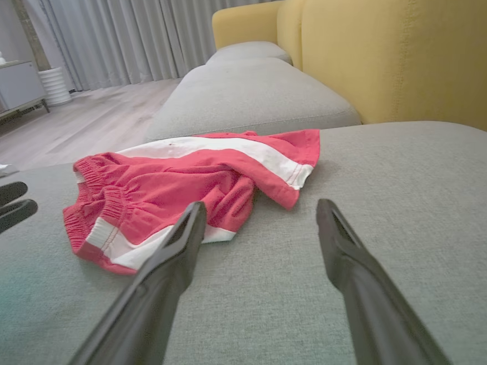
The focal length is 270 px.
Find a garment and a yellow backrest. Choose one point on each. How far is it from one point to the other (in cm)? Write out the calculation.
Garment: at (139, 183), depth ~ 27.4 cm
Yellow backrest: at (421, 30), depth ~ 51.7 cm
Offset in the image plane ~ 52.6 cm
Depth offset = 51.7 - 27.4 = 24.3 cm
Total distance = sqrt(offset in the image plane**2 + depth offset**2) = sqrt(52.6**2 + 24.3**2) = 57.9 cm
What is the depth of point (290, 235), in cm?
24.6
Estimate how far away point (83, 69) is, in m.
3.469
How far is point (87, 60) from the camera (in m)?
3.421
